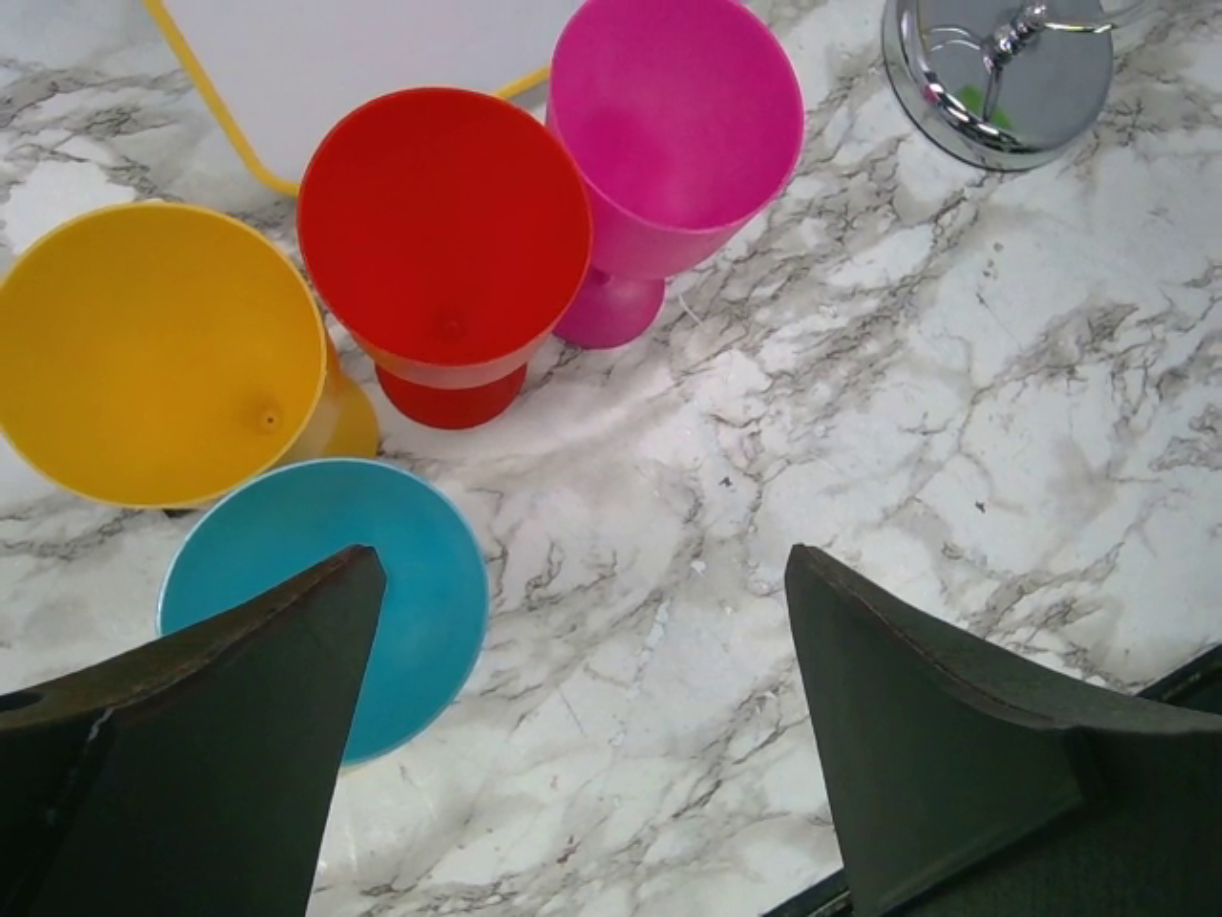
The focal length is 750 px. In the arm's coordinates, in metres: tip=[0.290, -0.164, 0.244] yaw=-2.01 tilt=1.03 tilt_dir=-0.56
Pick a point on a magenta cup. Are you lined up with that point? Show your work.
Magenta cup: at (676, 113)
Going straight down, the gripper lands at: (508, 572)
Gap right in the image: about 0.053 m
Gap up in the image: about 0.175 m
Image right, in the arm's axes = (cos(yaw), sin(yaw)) = (cos(-2.01), sin(-2.01)) = (-0.425, -0.905)
Image up, in the arm's axes = (-sin(yaw), cos(yaw)) = (0.905, -0.425)
Move = gap right * image right + gap up * image up = 0.053 * (-0.425, -0.905) + 0.175 * (0.905, -0.425) = (0.136, -0.122) m
Goal = tip + move = (0.290, -0.164) + (0.136, -0.122) = (0.426, -0.286) m
Length of the move = sqrt(0.136^2 + (-0.122)^2) = 0.183 m
Lined up (within 0.02 m)? 0.183 >= 0.02, so no
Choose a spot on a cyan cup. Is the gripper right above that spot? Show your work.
Cyan cup: at (298, 514)
Going straight down, the gripper lands at: (508, 572)
Gap right in the image: about -0.072 m
Gap up in the image: about 0.016 m
Image right, in the arm's axes = (cos(yaw), sin(yaw)) = (cos(-2.01), sin(-2.01)) = (-0.425, -0.905)
Image up, in the arm's axes = (-sin(yaw), cos(yaw)) = (0.905, -0.425)
Move = gap right * image right + gap up * image up = -0.072 * (-0.425, -0.905) + 0.016 * (0.905, -0.425) = (0.045, 0.058) m
Goal = tip + move = (0.290, -0.164) + (0.045, 0.058) = (0.335, -0.106) m
Length of the move = sqrt(0.045^2 + 0.058^2) = 0.073 m
Lined up (within 0.02 m)? 0.073 >= 0.02, so no
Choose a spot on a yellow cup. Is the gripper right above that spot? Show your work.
Yellow cup: at (172, 371)
Going straight down, the gripper lands at: (508, 572)
Gap right in the image: about -0.122 m
Gap up in the image: about 0.067 m
Image right, in the arm's axes = (cos(yaw), sin(yaw)) = (cos(-2.01), sin(-2.01)) = (-0.425, -0.905)
Image up, in the arm's axes = (-sin(yaw), cos(yaw)) = (0.905, -0.425)
Move = gap right * image right + gap up * image up = -0.122 * (-0.425, -0.905) + 0.067 * (0.905, -0.425) = (0.112, 0.082) m
Goal = tip + move = (0.290, -0.164) + (0.112, 0.082) = (0.402, -0.082) m
Length of the move = sqrt(0.112^2 + 0.082^2) = 0.139 m
Lined up (within 0.02 m)? 0.139 >= 0.02, so no
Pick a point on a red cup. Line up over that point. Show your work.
Red cup: at (443, 209)
Going straight down, the gripper lands at: (508, 572)
Gap right in the image: about -0.033 m
Gap up in the image: about 0.125 m
Image right, in the arm's axes = (cos(yaw), sin(yaw)) = (cos(-2.01), sin(-2.01)) = (-0.425, -0.905)
Image up, in the arm's axes = (-sin(yaw), cos(yaw)) = (0.905, -0.425)
Move = gap right * image right + gap up * image up = -0.033 * (-0.425, -0.905) + 0.125 * (0.905, -0.425) = (0.127, -0.023) m
Goal = tip + move = (0.290, -0.164) + (0.127, -0.023) = (0.417, -0.187) m
Length of the move = sqrt(0.127^2 + (-0.023)^2) = 0.129 m
Lined up to begin with (within 0.02 m)? 0.129 >= 0.02, so no
